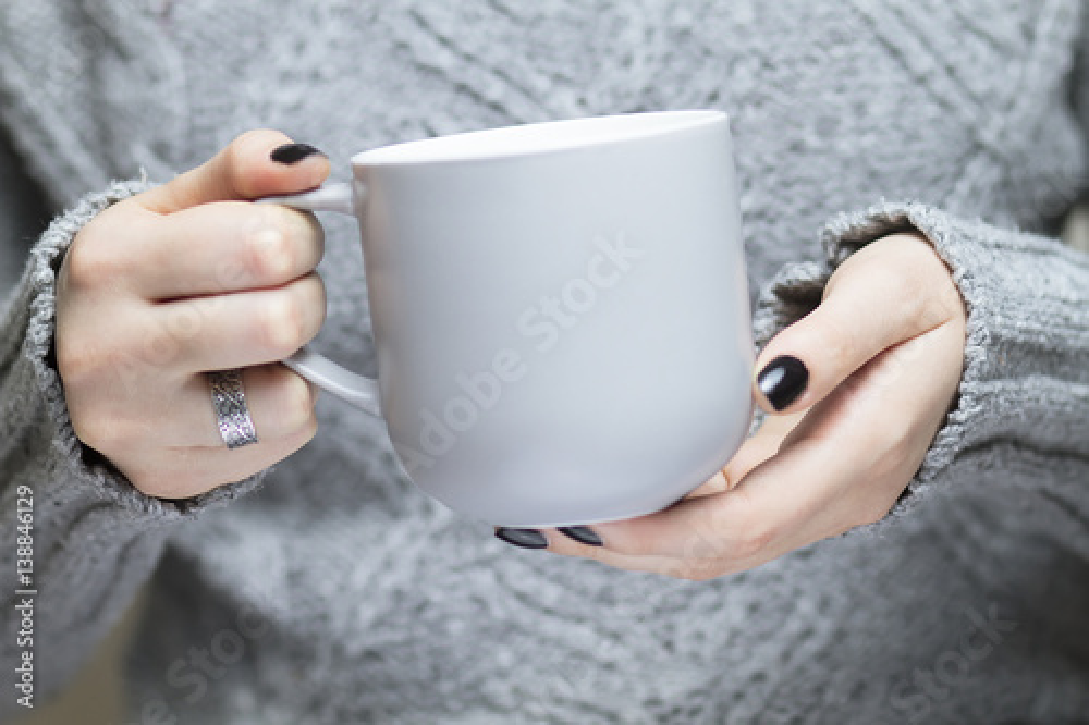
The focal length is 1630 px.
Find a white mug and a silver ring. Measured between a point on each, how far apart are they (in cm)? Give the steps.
White mug: pixel (554, 312), depth: about 39.0 cm
Silver ring: pixel (231, 408), depth: about 43.0 cm
Gap across the image: about 8.8 cm
Depth gap = 43.0 - 39.0 = 4.0 cm
Distance = sqrt(gap across the image^2 + depth gap^2) = sqrt(8.8^2 + 4.0^2) = 9.7 cm
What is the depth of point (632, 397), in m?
0.401
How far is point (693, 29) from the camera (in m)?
0.560
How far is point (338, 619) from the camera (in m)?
0.582
